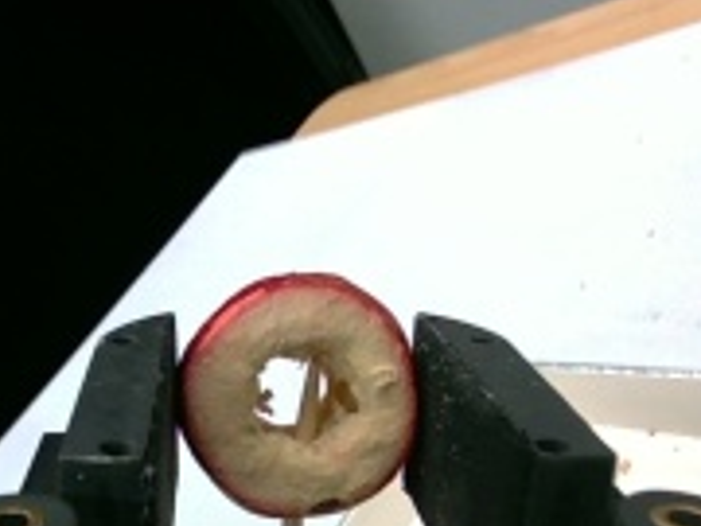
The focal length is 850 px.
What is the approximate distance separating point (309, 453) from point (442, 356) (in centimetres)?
1.8

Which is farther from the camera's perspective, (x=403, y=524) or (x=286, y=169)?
(x=286, y=169)

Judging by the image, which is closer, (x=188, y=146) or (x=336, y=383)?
(x=336, y=383)

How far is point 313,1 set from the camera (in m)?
1.549

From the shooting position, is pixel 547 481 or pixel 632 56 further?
pixel 632 56

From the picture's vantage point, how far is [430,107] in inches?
19.80

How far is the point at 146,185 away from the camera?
1362mm

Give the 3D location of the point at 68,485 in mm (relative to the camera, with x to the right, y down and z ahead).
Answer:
(-24, 19, 67)

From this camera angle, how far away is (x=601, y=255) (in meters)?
0.309

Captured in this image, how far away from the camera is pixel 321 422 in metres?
0.093

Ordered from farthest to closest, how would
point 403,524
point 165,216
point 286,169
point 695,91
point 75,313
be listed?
point 165,216 → point 75,313 → point 286,169 → point 695,91 → point 403,524

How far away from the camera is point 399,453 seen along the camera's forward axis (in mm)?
92

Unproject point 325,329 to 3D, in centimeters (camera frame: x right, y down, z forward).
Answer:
(-0.3, 0.7, 8.8)

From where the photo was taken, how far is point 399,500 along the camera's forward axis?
25.7 cm

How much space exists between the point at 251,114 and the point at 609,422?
1326 mm

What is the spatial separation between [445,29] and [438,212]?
4.341ft

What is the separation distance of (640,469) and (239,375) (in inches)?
6.69

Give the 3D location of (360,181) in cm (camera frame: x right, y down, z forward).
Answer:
(0.3, -4.5, 48.0)

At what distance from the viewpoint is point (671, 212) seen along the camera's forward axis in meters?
0.306

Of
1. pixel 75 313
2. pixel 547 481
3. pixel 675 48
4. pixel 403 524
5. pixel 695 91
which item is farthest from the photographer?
pixel 75 313

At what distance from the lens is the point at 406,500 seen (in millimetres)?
258

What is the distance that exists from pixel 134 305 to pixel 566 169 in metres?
0.294

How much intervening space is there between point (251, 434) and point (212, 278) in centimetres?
41.8
